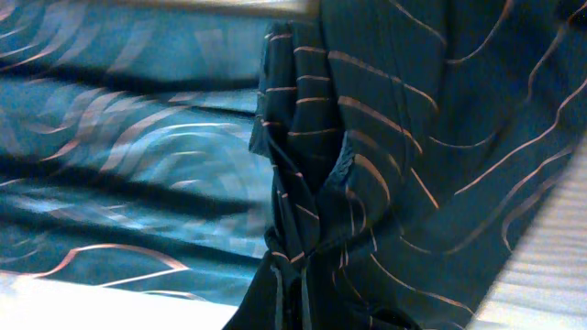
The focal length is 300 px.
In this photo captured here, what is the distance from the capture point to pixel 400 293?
6.67 inches

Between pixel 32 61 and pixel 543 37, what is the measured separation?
0.761ft

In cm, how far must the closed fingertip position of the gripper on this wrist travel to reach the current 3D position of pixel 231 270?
10.4

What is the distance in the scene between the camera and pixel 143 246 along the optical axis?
19.3 centimetres

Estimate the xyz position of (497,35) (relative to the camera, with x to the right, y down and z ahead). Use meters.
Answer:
(0.080, -0.050, 0.114)

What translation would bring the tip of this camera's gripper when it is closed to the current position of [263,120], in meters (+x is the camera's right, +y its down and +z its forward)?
(-0.013, -0.056, 0.049)

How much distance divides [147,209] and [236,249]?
0.195ft

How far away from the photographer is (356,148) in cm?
14.3

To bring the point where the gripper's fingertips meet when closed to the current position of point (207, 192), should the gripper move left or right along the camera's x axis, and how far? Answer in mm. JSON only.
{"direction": "left", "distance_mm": 47}

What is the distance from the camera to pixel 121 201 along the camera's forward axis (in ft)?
0.592

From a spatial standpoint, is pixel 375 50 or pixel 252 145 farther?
pixel 252 145

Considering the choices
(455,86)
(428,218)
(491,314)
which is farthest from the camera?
(491,314)

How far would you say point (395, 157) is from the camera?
14.3cm

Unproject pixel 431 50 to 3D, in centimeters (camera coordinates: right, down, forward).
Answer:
(5.9, -4.7, 12.4)

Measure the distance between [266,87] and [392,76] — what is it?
0.057 meters

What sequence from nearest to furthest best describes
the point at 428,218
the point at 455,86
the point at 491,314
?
1. the point at 455,86
2. the point at 428,218
3. the point at 491,314

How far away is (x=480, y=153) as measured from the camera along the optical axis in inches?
5.21

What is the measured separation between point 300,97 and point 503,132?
9.0 centimetres

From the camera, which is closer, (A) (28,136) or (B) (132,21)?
(B) (132,21)

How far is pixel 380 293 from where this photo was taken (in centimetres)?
17.1

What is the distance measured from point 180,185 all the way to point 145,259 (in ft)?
0.222

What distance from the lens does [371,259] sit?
0.164m

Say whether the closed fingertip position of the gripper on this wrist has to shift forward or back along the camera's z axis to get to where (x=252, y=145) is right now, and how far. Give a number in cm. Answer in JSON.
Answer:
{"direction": "forward", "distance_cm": 5.6}

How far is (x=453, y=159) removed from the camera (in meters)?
0.136

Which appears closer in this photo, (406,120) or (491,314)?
(406,120)

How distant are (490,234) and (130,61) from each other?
0.198m

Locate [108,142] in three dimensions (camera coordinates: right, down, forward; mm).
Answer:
(-101, -12, 164)
